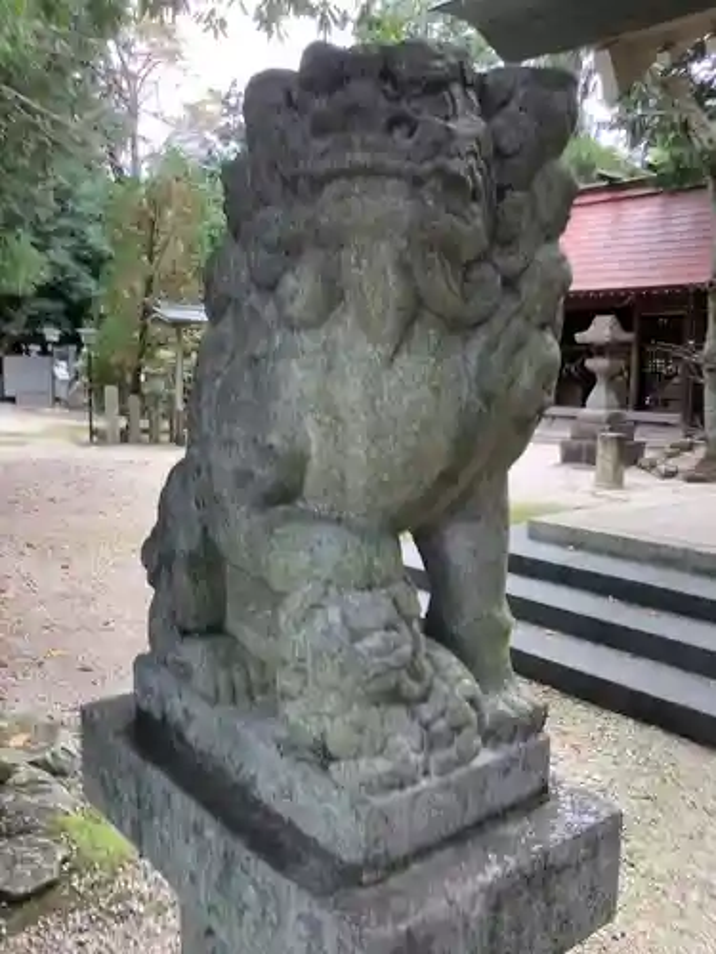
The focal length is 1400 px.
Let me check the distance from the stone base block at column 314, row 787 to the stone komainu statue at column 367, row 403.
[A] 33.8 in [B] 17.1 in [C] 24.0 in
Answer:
B
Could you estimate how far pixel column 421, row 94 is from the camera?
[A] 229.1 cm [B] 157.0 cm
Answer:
B
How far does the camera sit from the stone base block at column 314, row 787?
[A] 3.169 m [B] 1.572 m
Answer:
B
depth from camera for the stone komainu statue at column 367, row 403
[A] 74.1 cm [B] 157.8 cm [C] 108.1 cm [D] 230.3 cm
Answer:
B
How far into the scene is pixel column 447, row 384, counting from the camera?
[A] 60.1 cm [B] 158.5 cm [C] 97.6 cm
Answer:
B
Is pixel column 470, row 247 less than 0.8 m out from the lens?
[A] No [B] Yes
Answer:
A
